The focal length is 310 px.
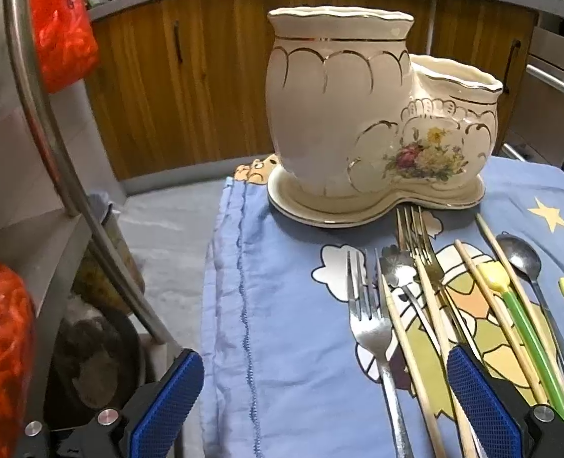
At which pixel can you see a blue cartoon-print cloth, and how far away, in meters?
[295, 435], 0.123 meters

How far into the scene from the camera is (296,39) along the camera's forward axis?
0.466 feet

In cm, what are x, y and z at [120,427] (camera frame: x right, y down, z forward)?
(-4.7, 5.1, 6.3)

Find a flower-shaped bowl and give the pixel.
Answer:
(395,267)

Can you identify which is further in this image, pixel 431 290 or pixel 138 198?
pixel 138 198

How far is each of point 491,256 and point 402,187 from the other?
0.09m

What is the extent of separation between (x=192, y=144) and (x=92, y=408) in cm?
91.3

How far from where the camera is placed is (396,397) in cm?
13.2

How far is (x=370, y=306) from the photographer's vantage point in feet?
0.58

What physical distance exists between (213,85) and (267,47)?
0.21 metres

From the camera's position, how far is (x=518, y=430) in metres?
0.05

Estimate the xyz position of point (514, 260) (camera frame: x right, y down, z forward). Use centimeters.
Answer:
(18.0, 2.0, 19.0)

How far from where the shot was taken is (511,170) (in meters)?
0.28

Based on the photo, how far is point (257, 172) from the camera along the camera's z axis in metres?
0.28

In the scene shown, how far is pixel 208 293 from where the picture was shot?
0.641ft

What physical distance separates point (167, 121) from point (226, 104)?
22.1cm

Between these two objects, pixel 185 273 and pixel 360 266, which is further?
pixel 185 273

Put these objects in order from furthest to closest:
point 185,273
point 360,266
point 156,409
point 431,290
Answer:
point 185,273, point 360,266, point 431,290, point 156,409

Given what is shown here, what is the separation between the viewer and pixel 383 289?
18.5cm
